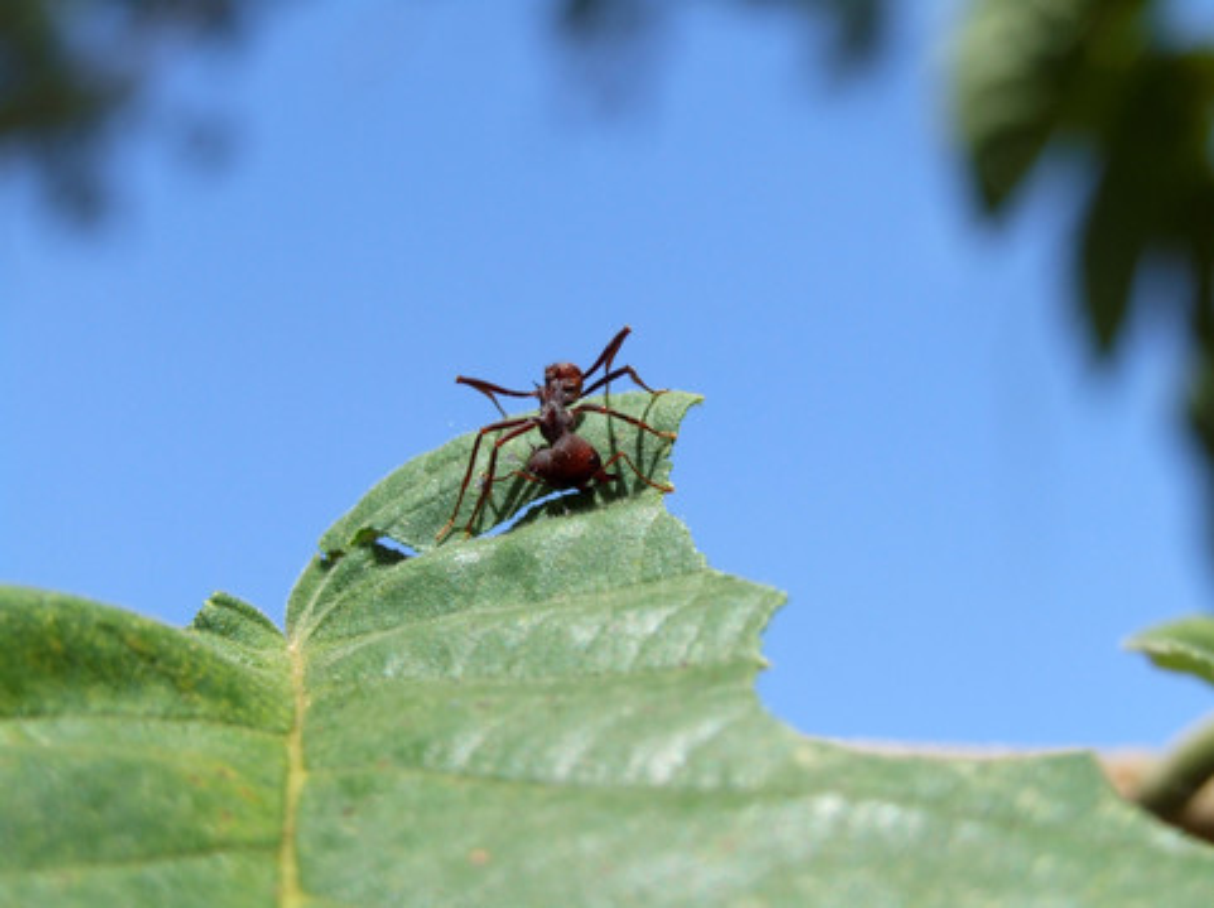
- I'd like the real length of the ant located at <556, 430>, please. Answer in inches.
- Estimated 0.6 inches.
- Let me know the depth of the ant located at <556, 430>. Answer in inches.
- Somewhere near 4.6 inches.
